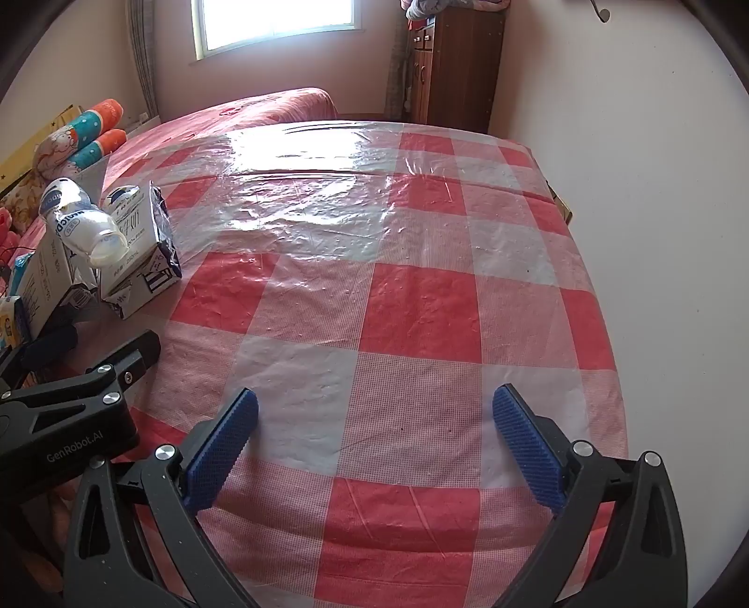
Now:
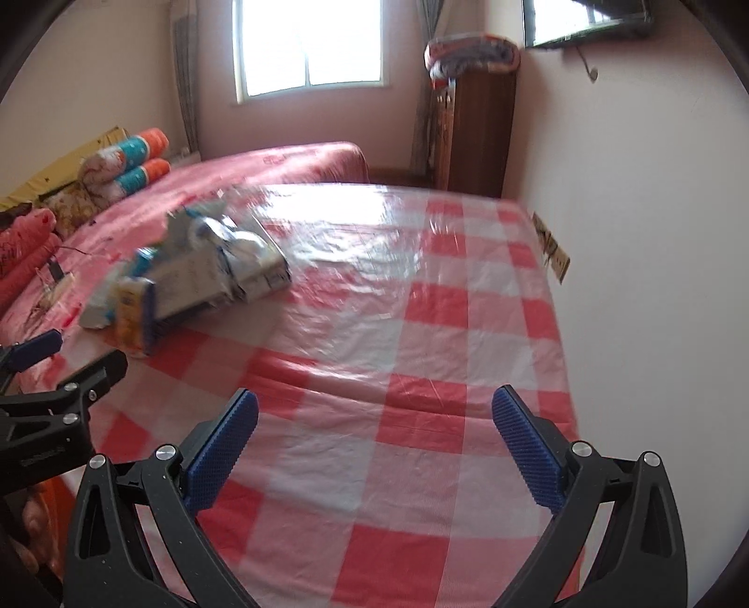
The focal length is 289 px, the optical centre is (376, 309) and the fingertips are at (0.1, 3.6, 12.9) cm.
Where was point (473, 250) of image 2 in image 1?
[474, 202]
